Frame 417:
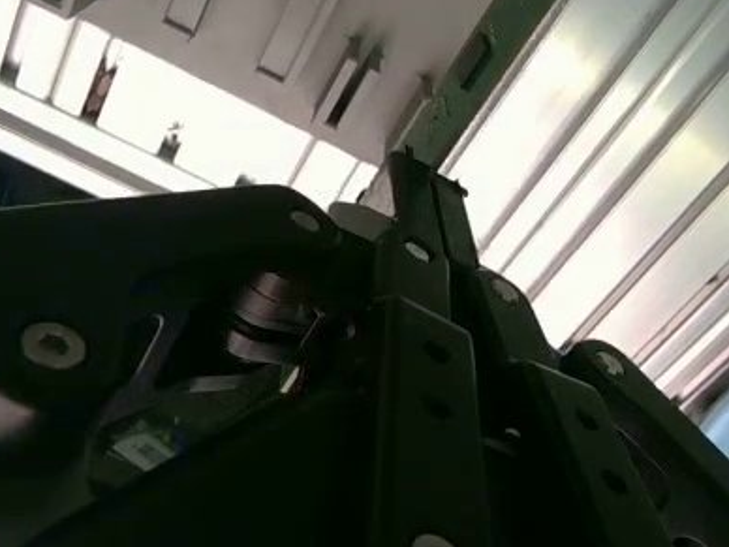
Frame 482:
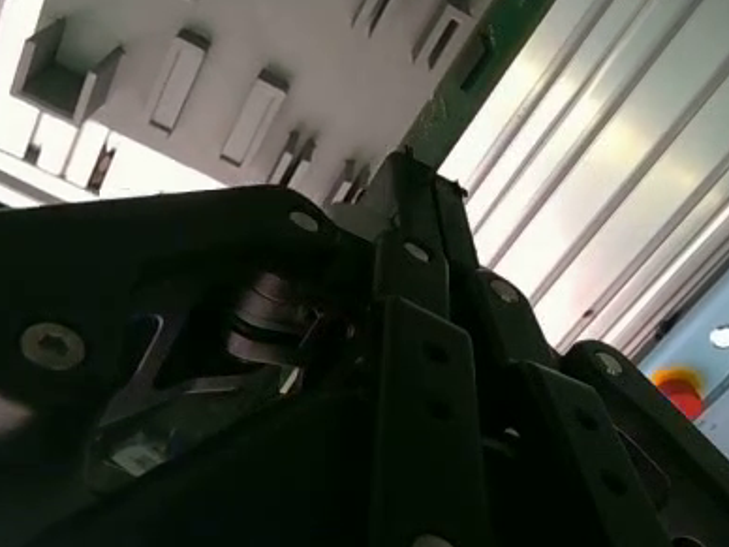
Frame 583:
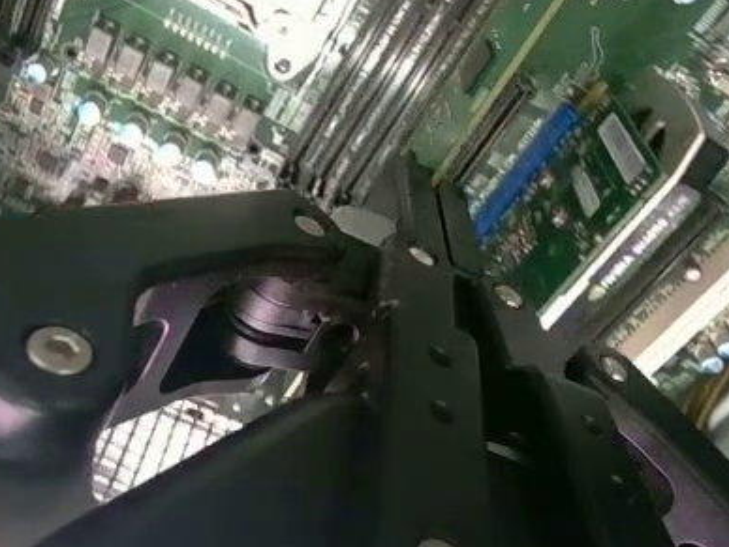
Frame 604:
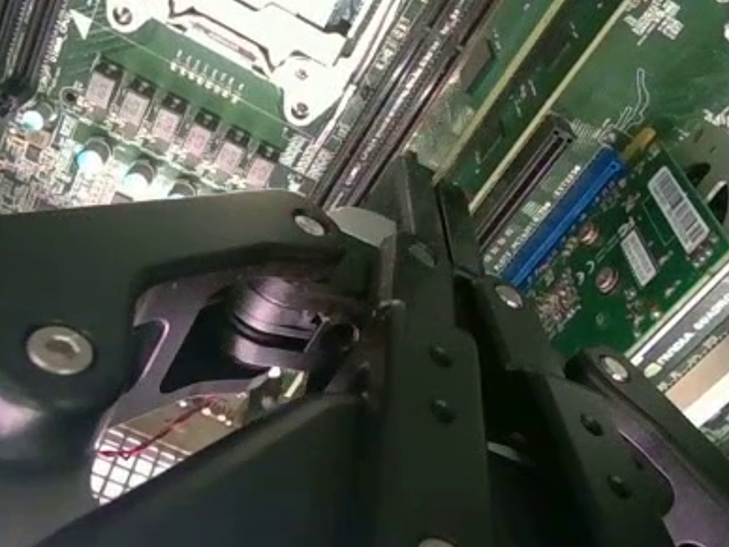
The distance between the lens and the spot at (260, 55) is 20.5 centimetres.
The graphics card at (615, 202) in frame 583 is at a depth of 18.9 centimetres.
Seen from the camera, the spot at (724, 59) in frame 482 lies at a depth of 39.5 centimetres.
